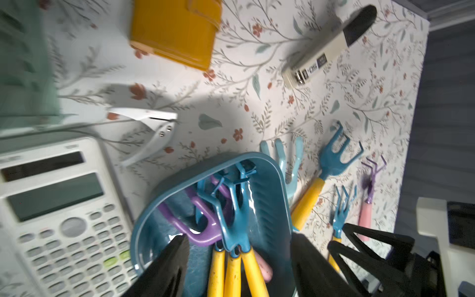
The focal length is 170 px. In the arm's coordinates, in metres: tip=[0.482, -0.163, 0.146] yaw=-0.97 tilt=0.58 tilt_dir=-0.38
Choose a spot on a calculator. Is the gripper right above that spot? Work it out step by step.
Calculator: at (65, 222)
Spot straight below the gripper: (187, 176)
Error right in the image ≈ -0.110 m
Error up in the image ≈ -0.017 m
Image right, in the arm's axes = (cos(yaw), sin(yaw)) = (cos(-0.97), sin(-0.97)) = (0.565, -0.825)
Image up, in the arm's axes = (-sin(yaw), cos(yaw)) = (0.825, 0.565)
Move = error right * image right + error up * image up = -0.110 * (0.565, -0.825) + (-0.017) * (0.825, 0.565) = (-0.076, 0.081) m
Goal = tip + move = (0.482, -0.163) + (-0.076, 0.081) = (0.406, -0.082) m
Distance to move = sqrt((-0.076)^2 + 0.081^2) = 0.111 m
Lined up (within 0.02 m)? 0.111 >= 0.02, so no
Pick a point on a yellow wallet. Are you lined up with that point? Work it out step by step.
Yellow wallet: at (175, 27)
Spot straight below the gripper: (187, 176)
Error right in the image ≈ -0.009 m
Error up in the image ≈ 0.147 m
Image right, in the arm's axes = (cos(yaw), sin(yaw)) = (cos(-0.97), sin(-0.97)) = (0.565, -0.825)
Image up, in the arm's axes = (-sin(yaw), cos(yaw)) = (0.825, 0.565)
Move = error right * image right + error up * image up = -0.009 * (0.565, -0.825) + 0.147 * (0.825, 0.565) = (0.116, 0.090) m
Goal = tip + move = (0.482, -0.163) + (0.116, 0.090) = (0.598, -0.073) m
Distance to move = sqrt(0.116^2 + 0.090^2) = 0.147 m
Lined up (within 0.02 m)? 0.147 >= 0.02, so no
